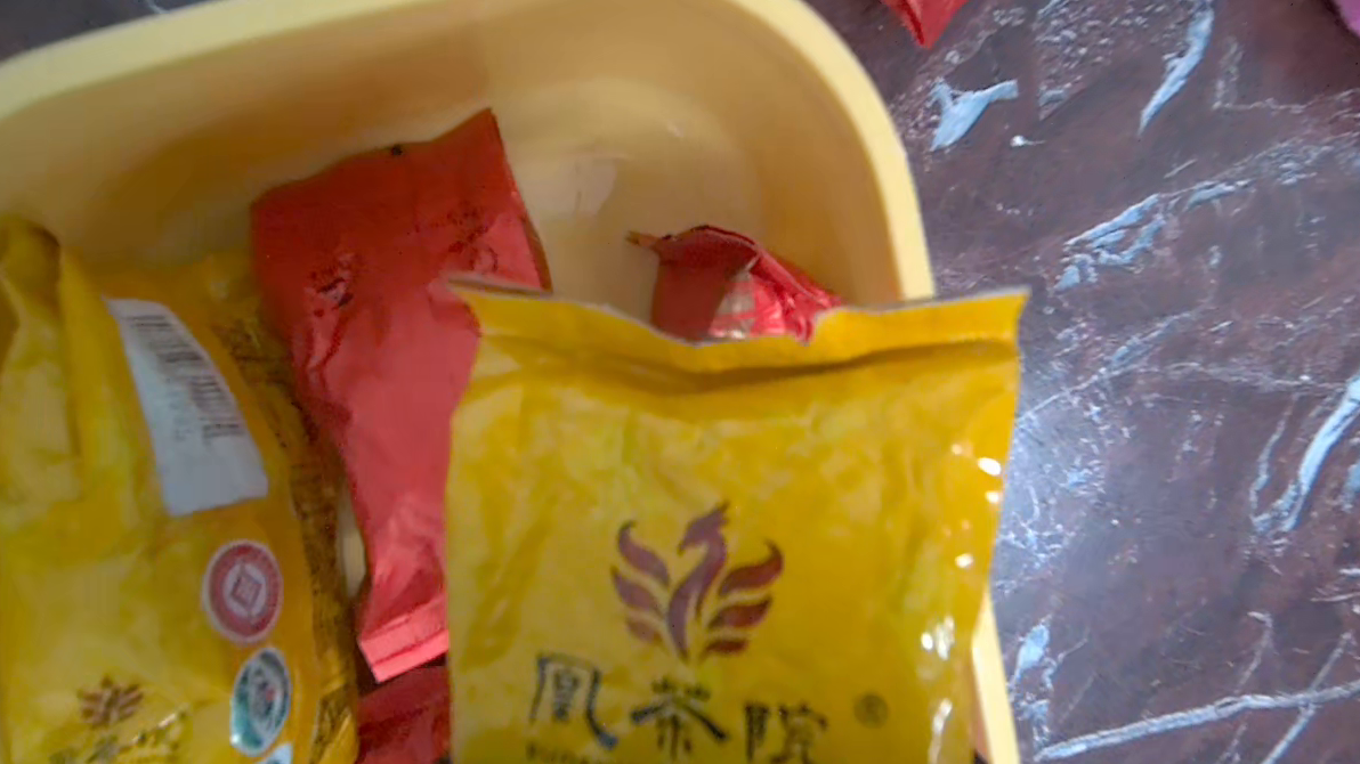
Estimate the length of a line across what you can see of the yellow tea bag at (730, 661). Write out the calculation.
Actual size ≈ 4.7 cm
Endpoints: (450, 659), (964, 664)
Apparent size = √((964 - 450)² + (664 - 659)²) = 514 px
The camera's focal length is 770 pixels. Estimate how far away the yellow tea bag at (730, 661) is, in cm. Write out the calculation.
Distance = focal length · actual size / apparent size = 770 · 4.7 / 514 = 7.0 cm
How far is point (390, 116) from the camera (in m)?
0.157
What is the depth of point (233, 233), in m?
0.164
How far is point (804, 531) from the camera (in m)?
0.068
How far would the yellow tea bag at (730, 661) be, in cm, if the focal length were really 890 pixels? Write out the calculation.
Distance = focal length · actual size / apparent size = 890 · 4.7 / 514 = 8.1 cm
